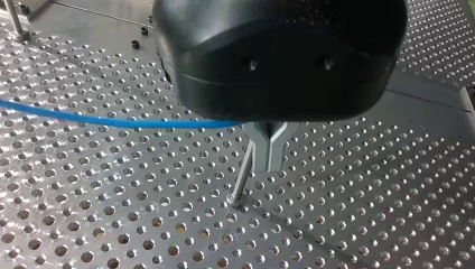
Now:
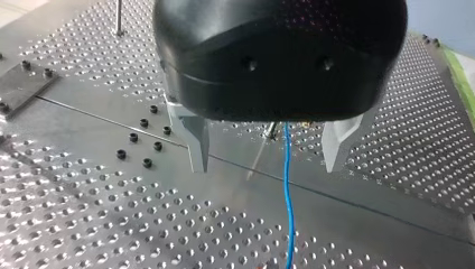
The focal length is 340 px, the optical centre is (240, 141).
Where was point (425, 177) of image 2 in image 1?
[422, 58]
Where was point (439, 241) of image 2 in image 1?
[432, 107]
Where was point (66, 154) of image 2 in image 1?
[87, 45]
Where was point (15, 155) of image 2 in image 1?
[42, 47]
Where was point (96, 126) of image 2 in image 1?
[109, 23]
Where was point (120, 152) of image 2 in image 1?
[134, 42]
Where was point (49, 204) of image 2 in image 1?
[79, 83]
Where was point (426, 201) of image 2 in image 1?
[421, 77]
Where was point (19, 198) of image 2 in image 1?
[53, 79]
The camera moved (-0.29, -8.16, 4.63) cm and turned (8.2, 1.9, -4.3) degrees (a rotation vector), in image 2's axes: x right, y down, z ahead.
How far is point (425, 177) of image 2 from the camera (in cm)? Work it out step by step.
In image 1: (422, 58)
Lens distortion: small
Without the rotation = (422, 58) rotated by (-8.2, -1.9, 4.3) degrees = (408, 122)
Disparity in y = 122 - 177 = -55 px
Pixels from centre = 122 - 141 = -19 px
Depth = (focal length * move down - pixels from centre * move ahead) / disparity = (340 * (-8.16) - (-19) * 4.63) / (-55) = (-2774.4 - (-87.97)) / (-55) = -2686.43 / (-55) = 48.8 cm
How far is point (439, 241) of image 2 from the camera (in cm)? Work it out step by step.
In image 1: (432, 107)
Lens distortion: small
Without the rotation = (432, 107) rotated by (-8.2, -1.9, 4.3) degrees = (417, 170)
Disparity in y = 170 - 241 = -71 px
Pixels from centre = 170 - 141 = 29 px
Depth = (focal length * move down - pixels from centre * move ahead) / disparity = (340 * (-8.16) - 29 * 4.63) / (-71) = (-2774.4 - 134.27) / (-71) = -2908.67 / (-71) = 41.0 cm
